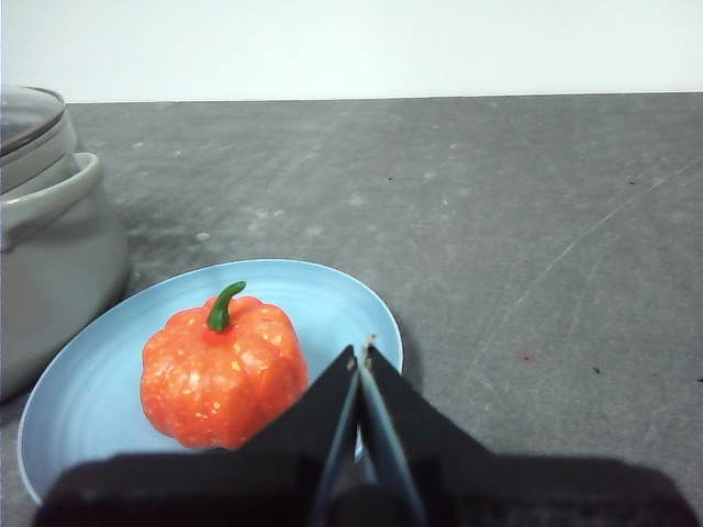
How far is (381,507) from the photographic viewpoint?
8.9 centimetres

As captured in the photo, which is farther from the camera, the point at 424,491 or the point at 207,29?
the point at 207,29

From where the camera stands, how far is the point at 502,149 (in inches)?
21.52

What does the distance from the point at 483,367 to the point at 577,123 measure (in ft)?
1.378

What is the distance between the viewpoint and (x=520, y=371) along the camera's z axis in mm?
282

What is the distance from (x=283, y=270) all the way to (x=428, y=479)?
0.297 meters

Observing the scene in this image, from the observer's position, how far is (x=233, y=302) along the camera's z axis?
269mm

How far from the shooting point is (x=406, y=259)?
1.265ft

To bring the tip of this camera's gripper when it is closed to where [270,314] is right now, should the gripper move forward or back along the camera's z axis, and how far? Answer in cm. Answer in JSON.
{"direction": "forward", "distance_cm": 12.1}

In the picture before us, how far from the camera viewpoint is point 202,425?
0.217 metres

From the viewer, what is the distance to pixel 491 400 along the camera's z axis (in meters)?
0.268

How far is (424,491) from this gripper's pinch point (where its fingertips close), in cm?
7.0

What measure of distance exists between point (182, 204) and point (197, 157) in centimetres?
13.3

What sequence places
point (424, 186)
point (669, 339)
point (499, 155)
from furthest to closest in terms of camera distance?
point (499, 155), point (424, 186), point (669, 339)

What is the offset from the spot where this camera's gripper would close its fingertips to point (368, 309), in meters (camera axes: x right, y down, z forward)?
(0.005, 0.004, 0.178)

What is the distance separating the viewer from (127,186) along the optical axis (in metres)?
0.559

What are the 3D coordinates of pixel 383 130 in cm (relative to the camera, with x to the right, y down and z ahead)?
(3.0, -17.1, 63.9)

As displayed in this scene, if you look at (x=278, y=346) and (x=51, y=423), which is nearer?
(x=278, y=346)

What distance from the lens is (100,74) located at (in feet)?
2.833

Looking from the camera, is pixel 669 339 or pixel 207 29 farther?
pixel 207 29

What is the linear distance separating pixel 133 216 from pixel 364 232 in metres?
0.238

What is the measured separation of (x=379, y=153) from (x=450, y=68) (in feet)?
0.774

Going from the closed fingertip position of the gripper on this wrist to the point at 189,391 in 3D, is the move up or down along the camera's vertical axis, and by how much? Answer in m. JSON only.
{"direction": "down", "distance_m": 0.031}

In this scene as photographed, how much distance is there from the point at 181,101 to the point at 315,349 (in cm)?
68.6

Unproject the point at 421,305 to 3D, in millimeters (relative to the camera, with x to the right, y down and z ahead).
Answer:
(42, 30, 338)

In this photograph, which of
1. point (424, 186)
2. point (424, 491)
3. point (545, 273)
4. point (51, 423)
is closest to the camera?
point (424, 491)

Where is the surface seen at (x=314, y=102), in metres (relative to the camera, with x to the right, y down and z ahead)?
(-0.071, -0.249, 0.773)
